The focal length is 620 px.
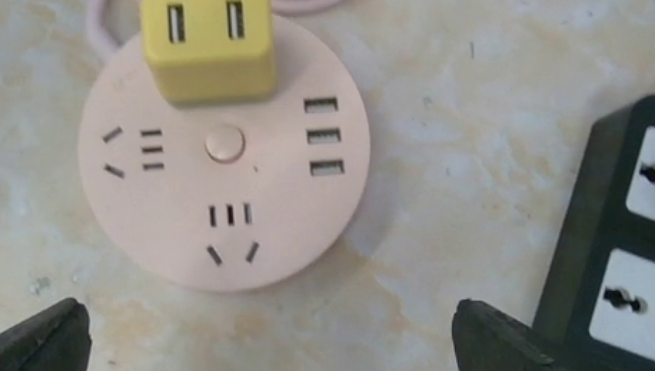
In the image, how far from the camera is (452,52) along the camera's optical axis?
27.4 cm

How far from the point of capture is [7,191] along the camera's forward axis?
24.6 cm

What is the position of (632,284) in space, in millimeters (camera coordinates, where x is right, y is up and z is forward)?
(111, -36, 230)

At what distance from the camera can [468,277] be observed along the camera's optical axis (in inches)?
10.08

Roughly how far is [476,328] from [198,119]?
0.448 ft

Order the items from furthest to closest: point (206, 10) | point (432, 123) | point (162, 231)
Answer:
point (432, 123) > point (162, 231) > point (206, 10)

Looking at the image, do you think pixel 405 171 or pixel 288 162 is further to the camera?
pixel 405 171

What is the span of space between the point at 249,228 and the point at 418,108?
9.3 centimetres

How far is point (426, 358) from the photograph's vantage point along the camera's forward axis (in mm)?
248

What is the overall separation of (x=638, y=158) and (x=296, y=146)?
12.9 centimetres

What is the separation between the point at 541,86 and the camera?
10.80 inches

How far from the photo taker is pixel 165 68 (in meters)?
0.19

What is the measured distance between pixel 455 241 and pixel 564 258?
0.04 meters

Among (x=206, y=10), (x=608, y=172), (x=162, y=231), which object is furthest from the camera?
(x=608, y=172)

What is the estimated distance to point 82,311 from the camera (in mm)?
140

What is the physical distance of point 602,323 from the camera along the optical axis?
0.742ft

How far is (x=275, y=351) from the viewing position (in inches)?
9.58

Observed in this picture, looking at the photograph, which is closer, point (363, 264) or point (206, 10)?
point (206, 10)

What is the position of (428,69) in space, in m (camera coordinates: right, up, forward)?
(0.043, 0.049, 0.271)

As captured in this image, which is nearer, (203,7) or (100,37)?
(203,7)

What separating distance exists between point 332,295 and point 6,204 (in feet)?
0.45

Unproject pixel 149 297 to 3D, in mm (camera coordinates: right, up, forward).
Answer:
(-72, -45, 243)

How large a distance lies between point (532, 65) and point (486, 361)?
0.18m
